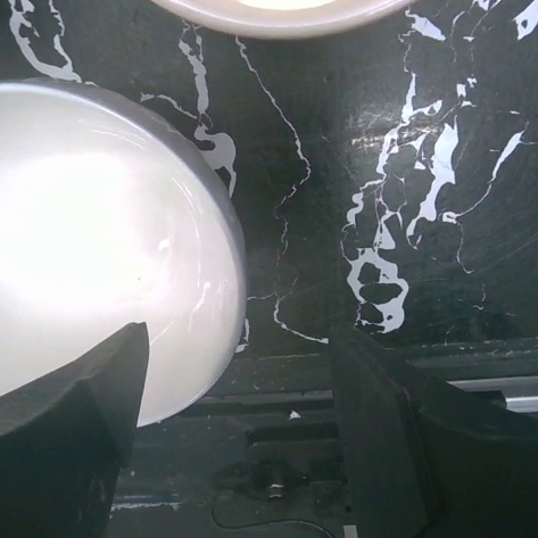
<question>To centre the white bowl near (50, 230) in the next shot, should the wrist yaw left or right?</question>
<answer>left</answer>
<question>If this photo were printed on thin paper and viewed from the front, which side would the white bowl near (50, 230) be on, left or right?</question>
<answer>left</answer>
